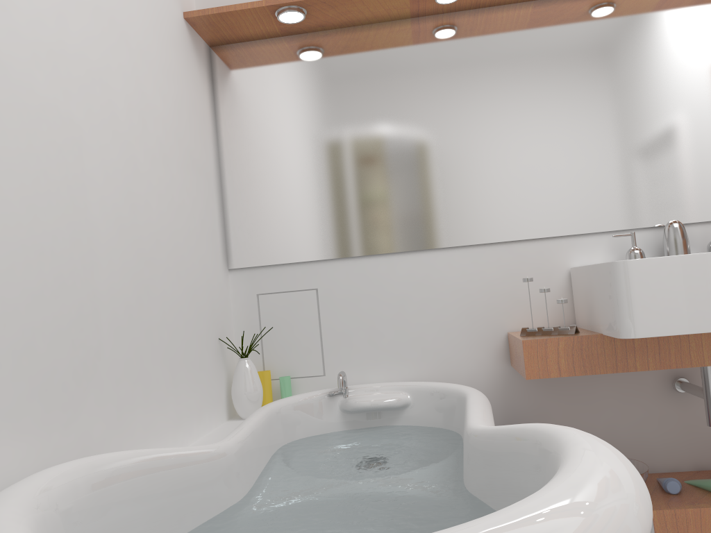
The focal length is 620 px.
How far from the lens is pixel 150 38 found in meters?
1.87

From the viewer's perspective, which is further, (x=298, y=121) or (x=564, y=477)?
(x=298, y=121)

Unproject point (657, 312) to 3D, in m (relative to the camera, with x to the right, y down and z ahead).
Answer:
(0.83, 0.13, 1.69)

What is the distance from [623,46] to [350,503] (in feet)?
6.15

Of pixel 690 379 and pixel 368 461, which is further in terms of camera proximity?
pixel 690 379

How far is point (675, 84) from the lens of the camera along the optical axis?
2.22 meters

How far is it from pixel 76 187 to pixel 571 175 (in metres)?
1.67

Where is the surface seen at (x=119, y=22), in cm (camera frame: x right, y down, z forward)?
(-64, -66, 168)

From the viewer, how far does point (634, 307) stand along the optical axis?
1.70m

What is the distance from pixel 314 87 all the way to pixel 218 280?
83 cm

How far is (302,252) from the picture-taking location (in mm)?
2362

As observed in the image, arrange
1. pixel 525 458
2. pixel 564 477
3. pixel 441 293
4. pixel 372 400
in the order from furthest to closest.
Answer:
pixel 441 293, pixel 372 400, pixel 525 458, pixel 564 477

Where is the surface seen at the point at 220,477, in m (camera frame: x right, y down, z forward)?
(-0.31, 0.48, 1.41)

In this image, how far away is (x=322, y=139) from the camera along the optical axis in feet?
7.77

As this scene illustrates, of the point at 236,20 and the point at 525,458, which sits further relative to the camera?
the point at 236,20

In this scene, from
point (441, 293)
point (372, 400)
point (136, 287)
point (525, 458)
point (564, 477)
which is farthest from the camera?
point (441, 293)

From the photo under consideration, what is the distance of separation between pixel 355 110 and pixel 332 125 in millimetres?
105

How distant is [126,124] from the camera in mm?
1660

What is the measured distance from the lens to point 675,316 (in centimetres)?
168

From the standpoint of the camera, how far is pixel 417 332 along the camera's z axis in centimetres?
231

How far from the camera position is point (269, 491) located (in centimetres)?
152

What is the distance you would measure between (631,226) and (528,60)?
72 cm

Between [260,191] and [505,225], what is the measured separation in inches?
37.0
